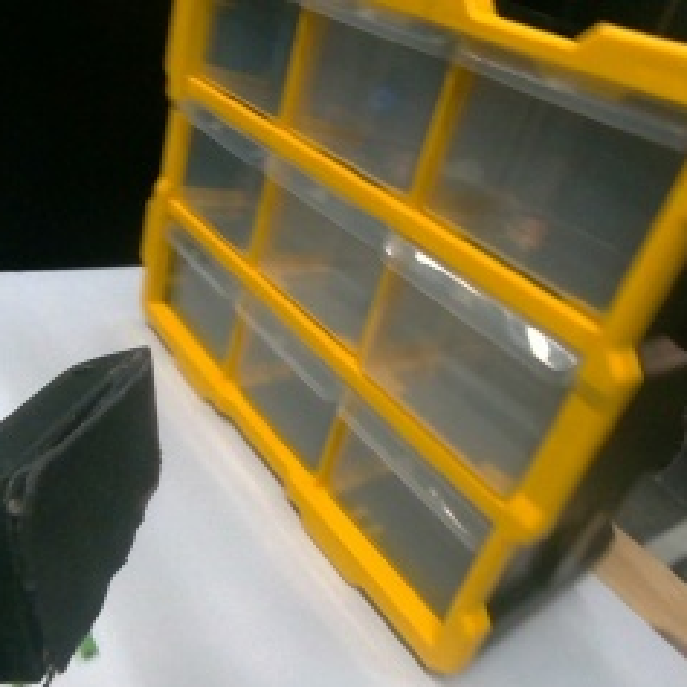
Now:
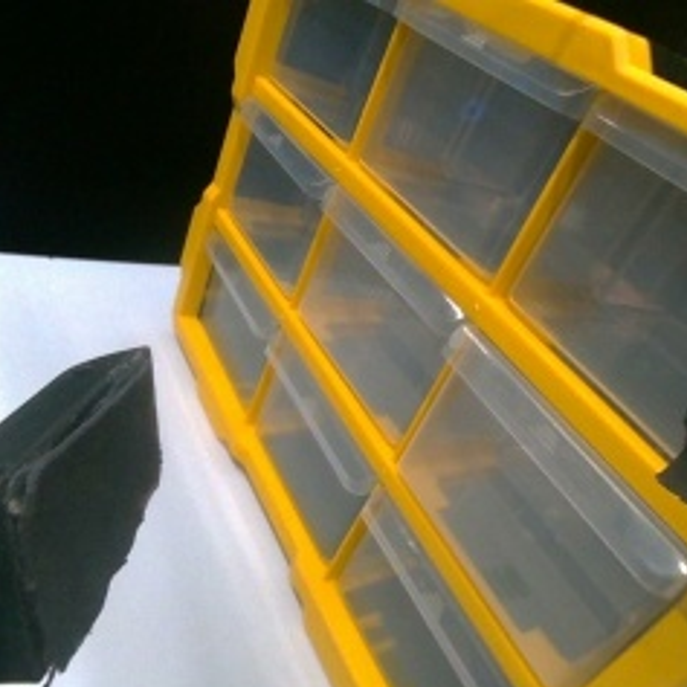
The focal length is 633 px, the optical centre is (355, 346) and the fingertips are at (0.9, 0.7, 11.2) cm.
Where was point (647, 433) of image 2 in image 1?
[541, 281]
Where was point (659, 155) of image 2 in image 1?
[507, 72]
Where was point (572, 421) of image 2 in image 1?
[483, 284]
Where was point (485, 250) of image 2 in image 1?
[401, 176]
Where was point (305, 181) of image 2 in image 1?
[246, 154]
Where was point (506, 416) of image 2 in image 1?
[436, 294]
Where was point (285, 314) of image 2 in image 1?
[246, 273]
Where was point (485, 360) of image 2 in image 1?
[413, 257]
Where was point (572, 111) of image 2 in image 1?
[446, 54]
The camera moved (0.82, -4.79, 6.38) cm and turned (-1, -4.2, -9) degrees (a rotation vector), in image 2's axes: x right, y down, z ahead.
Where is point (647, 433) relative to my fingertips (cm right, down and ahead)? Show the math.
Same point in image 1: (541, 281)
Lens distortion: small
With the camera's turn undone = (541, 281) rotated by (1, 4.2, 9) degrees = (602, 302)
Shift in y = 302 - 433 = -131 px
Pixels from centre = 302 - 346 = -44 px
Depth = (focal length × move down - pixels from centre × move ahead) / shift = (633 × (-4.79) - (-44) × 6.38) / (-131) = (-3032.07 - (-280.72)) / (-131) = -2751.35 / (-131) = 21.0 cm
Right of the camera = (x - centre x) × depth / focal length = (647 - 355) × 21.0 / 633 = 9.7 cm
Down from the camera = (y - centre y) × depth / focal length = (433 - 346) × 21.0 / 633 = 2.9 cm
From the fingertips = (right, down, depth) - fingertips = (9.7, 2.9, 21.0) - (0.9, 0.7, 11.2) = (8.8, 2.2, 9.8) cm
Would closing now pinch that exact spot? no
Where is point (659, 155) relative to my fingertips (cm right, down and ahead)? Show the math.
Same point in image 1: (507, 72)
Lens distortion: small
With the camera's turn undone = (507, 72) rotated by (1, 4.2, 9) degrees = (602, 84)
Shift in y = 84 - 155 = -71 px
Pixels from centre = 84 - 346 = -262 px
Depth = (focal length × move down - pixels from centre × move ahead) / shift = (633 × (-4.79) - (-262) × 6.38) / (-71) = (-3032.07 - (-1671.56)) / (-71) = -1360.51 / (-71) = 19.2 cm
Right of the camera = (x - centre x) × depth / focal length = (659 - 355) × 19.2 / 633 = 9.2 cm
Down from the camera = (y - centre y) × depth / focal length = (155 - 346) × 19.2 / 633 = -5.8 cm
From the fingertips = (right, down, depth) - fingertips = (9.2, -5.8, 19.2) - (0.9, 0.7, 11.2) = (8.3, -6.5, 8.0) cm
Would closing now pinch that exact spot? no
